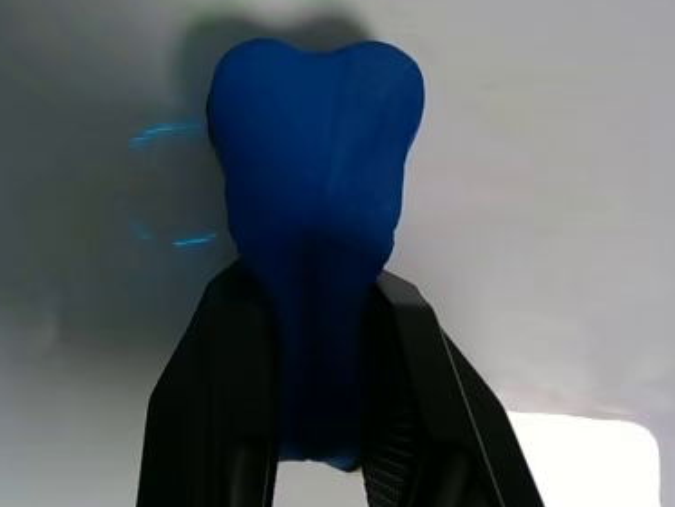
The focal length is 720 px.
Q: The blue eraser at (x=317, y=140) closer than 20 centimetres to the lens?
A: Yep.
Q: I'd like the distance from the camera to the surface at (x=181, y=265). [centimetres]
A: 15.4 centimetres.
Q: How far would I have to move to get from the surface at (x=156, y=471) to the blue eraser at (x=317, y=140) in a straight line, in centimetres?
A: 6.3 centimetres.
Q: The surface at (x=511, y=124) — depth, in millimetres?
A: 162 millimetres.
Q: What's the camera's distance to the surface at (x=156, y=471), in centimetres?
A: 8.1 centimetres.
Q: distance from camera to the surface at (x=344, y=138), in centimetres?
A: 12.2 centimetres.
